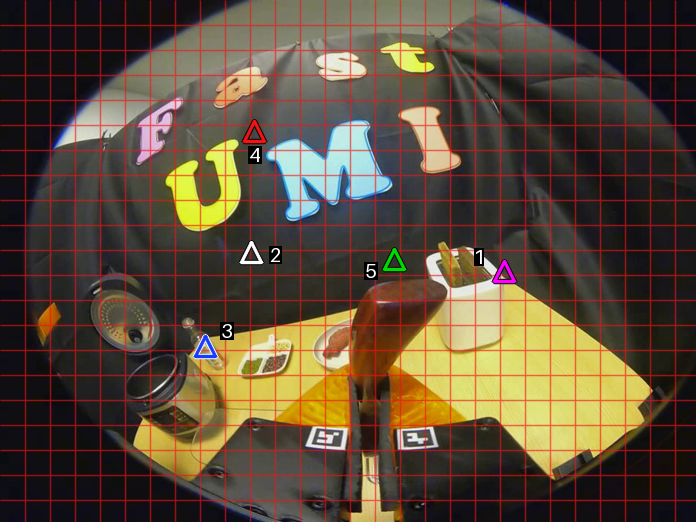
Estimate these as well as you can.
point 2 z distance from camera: 79.5 cm
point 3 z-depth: 52.0 cm
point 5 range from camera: 82.7 cm
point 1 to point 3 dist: 111.5 cm
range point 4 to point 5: 76.6 cm
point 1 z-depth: 80.9 cm
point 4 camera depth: 69.1 cm
